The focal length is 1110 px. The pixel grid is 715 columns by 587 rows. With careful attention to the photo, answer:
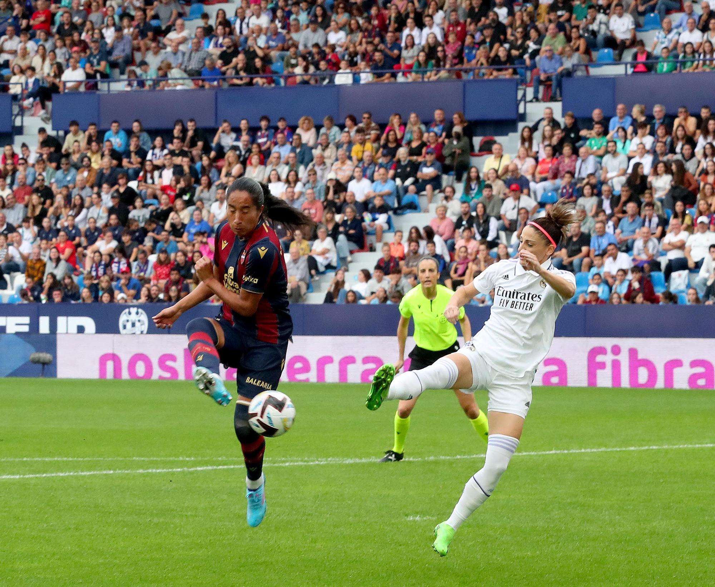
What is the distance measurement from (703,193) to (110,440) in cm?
1278

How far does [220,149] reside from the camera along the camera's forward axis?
2677 centimetres

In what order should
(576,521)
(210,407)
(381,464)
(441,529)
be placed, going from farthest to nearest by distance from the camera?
1. (210,407)
2. (381,464)
3. (576,521)
4. (441,529)

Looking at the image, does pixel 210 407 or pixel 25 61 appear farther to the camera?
pixel 25 61

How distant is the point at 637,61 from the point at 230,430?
14327 millimetres

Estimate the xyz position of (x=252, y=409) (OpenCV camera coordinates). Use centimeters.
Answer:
(-66, 73, 693)

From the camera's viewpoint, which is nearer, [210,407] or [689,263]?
[210,407]

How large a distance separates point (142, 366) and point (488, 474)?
16.4 meters

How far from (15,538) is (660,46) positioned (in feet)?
66.9

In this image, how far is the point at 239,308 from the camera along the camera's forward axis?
719 centimetres

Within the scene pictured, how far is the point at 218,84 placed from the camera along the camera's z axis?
2791 centimetres

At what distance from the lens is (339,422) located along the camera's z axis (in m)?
15.0

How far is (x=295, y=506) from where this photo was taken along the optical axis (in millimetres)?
8828

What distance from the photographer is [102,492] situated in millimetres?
9391

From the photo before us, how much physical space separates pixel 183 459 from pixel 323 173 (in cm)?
1447

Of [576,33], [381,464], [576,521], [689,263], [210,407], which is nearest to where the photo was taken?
[576,521]

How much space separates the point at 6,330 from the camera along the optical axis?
23.6 metres

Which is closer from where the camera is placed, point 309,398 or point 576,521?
point 576,521

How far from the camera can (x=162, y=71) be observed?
28.8 meters

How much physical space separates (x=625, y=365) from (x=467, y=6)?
10.1 meters

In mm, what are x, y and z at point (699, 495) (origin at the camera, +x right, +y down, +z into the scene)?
(2890, 1702, 9336)

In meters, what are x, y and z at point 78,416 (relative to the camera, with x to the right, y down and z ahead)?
(-3.97, 1.75, 15.70)

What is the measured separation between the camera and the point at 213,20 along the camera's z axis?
29.8 metres
